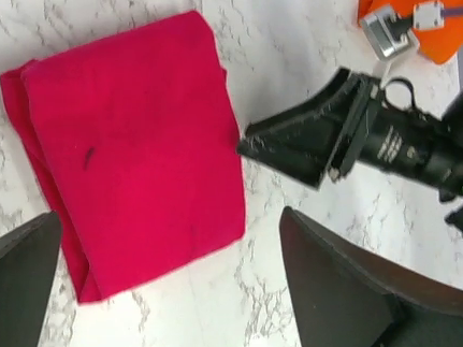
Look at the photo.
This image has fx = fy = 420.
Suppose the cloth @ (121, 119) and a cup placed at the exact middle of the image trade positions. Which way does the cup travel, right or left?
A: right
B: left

B: left

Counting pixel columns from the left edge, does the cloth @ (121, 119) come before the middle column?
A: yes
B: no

A: yes

